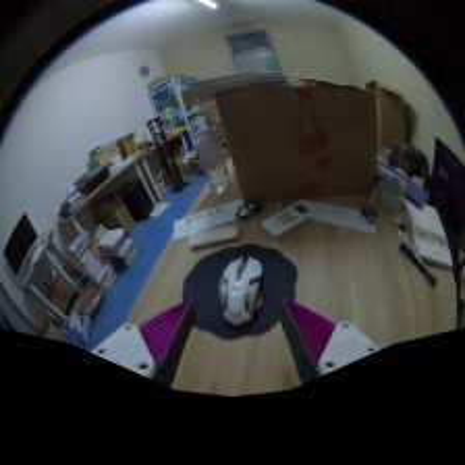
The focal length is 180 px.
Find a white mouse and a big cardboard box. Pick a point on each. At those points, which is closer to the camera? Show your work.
White mouse: at (241, 281), depth ≈ 28.0 cm
Big cardboard box: at (308, 140), depth ≈ 35.9 cm
Depths: 28.0 < 35.9
Answer: white mouse
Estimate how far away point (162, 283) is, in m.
0.372
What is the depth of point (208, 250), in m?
0.417
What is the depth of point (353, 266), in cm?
28.4
